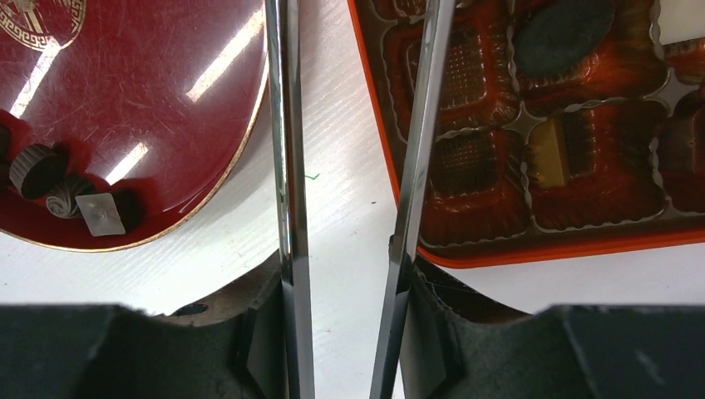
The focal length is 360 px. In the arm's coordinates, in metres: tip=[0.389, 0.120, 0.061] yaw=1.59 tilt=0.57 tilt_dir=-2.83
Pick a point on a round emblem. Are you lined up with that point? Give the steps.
Round emblem: pixel (40, 22)
Going straight down, the gripper lands at: (365, 199)
Error right in the picture: about -0.181 m
Error up in the picture: about 0.092 m
Picture right, in the arm's axes = (cos(yaw), sin(yaw)) = (cos(1.59), sin(1.59)) = (-0.019, 1.000)
Picture up, in the arm's axes = (-sin(yaw), cos(yaw)) = (-1.000, -0.019)
Move = error right * picture right + error up * picture up = -0.181 * (-0.019, 1.000) + 0.092 * (-1.000, -0.019) = (-0.089, -0.183) m
New position = tip + move = (0.389, 0.120) + (-0.089, -0.183) = (0.300, -0.063) m
Length of the move = sqrt((-0.089)^2 + (-0.183)^2) = 0.203 m
Lined up (within 0.02 m)? 0.203 >= 0.02, so no
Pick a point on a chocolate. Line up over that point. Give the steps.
Chocolate: pixel (74, 186)
Going straight down, the gripper lands at: (365, 199)
Error right in the picture: about -0.182 m
Error up in the picture: about -0.001 m
Picture right, in the arm's axes = (cos(yaw), sin(yaw)) = (cos(1.59), sin(1.59)) = (-0.019, 1.000)
Picture up, in the arm's axes = (-sin(yaw), cos(yaw)) = (-1.000, -0.019)
Move = error right * picture right + error up * picture up = -0.182 * (-0.019, 1.000) + (-0.001) * (-1.000, -0.019) = (0.004, -0.182) m
New position = tip + move = (0.389, 0.120) + (0.004, -0.182) = (0.393, -0.062) m
Length of the move = sqrt(0.004^2 + (-0.182)^2) = 0.182 m
Lined up before the move (within 0.02 m)? 0.182 >= 0.02, so no
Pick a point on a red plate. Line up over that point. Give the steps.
Red plate: pixel (133, 78)
Going straight down, the gripper lands at: (365, 199)
Error right in the picture: about -0.131 m
Error up in the picture: about 0.064 m
Picture right, in the arm's axes = (cos(yaw), sin(yaw)) = (cos(1.59), sin(1.59)) = (-0.019, 1.000)
Picture up, in the arm's axes = (-sin(yaw), cos(yaw)) = (-1.000, -0.019)
Move = error right * picture right + error up * picture up = -0.131 * (-0.019, 1.000) + 0.064 * (-1.000, -0.019) = (-0.062, -0.132) m
New position = tip + move = (0.389, 0.120) + (-0.062, -0.132) = (0.327, -0.012) m
Length of the move = sqrt((-0.062)^2 + (-0.132)^2) = 0.146 m
Lined up before the move (within 0.02 m)? 0.146 >= 0.02, so no
